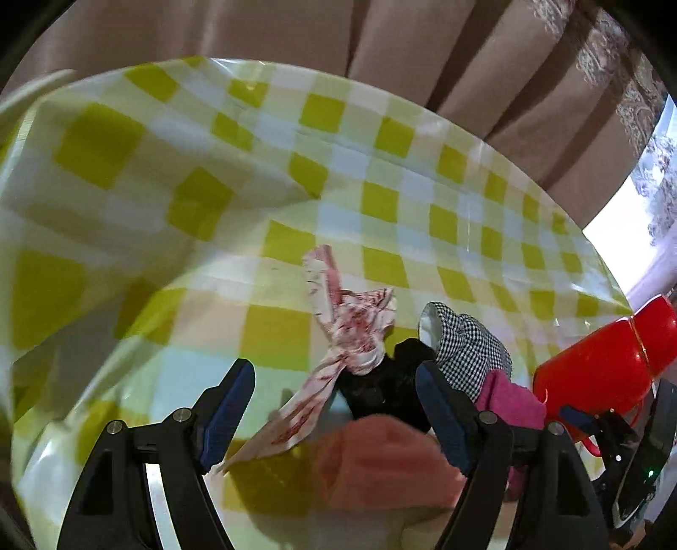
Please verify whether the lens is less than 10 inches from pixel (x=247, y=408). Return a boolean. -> True
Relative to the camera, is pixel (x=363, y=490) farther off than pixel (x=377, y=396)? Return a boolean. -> False
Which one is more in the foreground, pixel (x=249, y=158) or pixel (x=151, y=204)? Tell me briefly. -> Between pixel (x=151, y=204) and pixel (x=249, y=158), the nearer to the camera turns out to be pixel (x=151, y=204).
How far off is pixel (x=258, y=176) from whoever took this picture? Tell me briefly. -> From where the picture was taken, pixel (x=258, y=176) is about 9.4 inches away.
